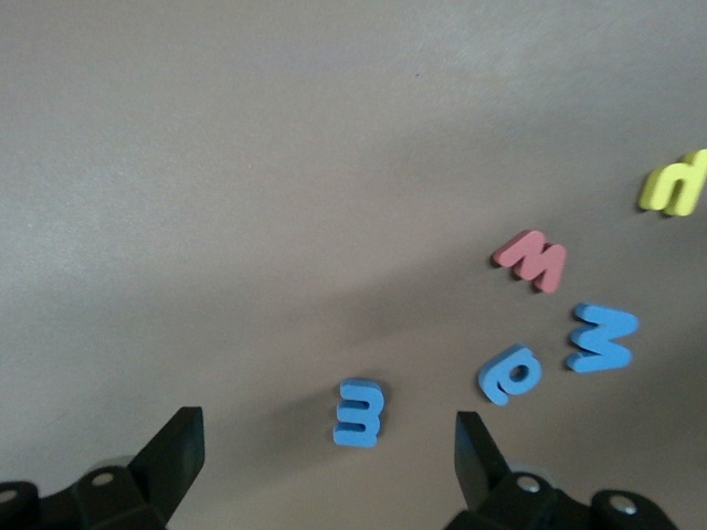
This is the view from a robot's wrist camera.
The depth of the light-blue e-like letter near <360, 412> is 9.1 inches.
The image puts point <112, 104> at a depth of 7.8 inches.
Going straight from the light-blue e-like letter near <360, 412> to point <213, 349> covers 3.4 inches.
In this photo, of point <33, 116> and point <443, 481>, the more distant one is point <443, 481>.
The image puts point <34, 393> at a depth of 8.9 inches.
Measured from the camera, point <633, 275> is 9.1 inches away.
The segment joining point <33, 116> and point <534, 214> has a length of 9.7 inches.
